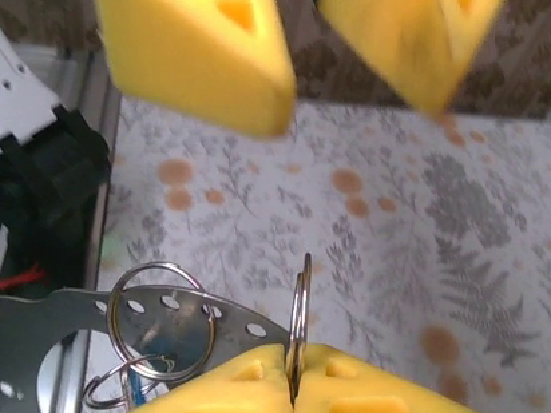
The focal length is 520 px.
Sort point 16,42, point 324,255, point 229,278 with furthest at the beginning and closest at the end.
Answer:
point 16,42 > point 324,255 > point 229,278

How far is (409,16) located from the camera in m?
0.092

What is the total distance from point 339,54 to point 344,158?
7.30 inches

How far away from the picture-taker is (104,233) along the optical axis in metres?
0.519

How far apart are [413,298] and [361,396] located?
0.487 metres

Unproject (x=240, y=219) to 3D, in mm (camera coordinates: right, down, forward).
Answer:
(-38, 14, 562)

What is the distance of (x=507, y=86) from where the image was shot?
829 millimetres

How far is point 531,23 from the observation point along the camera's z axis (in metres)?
0.741

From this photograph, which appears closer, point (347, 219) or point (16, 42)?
point (347, 219)

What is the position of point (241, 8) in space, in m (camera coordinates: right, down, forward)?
(-0.005, -0.029, 0.075)

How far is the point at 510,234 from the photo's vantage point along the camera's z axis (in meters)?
0.625

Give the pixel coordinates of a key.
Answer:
[130,385]

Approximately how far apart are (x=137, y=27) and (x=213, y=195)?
0.500 m

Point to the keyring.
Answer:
(298, 308)

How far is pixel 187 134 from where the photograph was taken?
2.075 ft

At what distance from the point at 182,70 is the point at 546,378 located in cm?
54.1

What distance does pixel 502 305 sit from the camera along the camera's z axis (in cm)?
55.4

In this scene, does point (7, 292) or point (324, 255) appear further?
point (324, 255)

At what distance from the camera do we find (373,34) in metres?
0.107
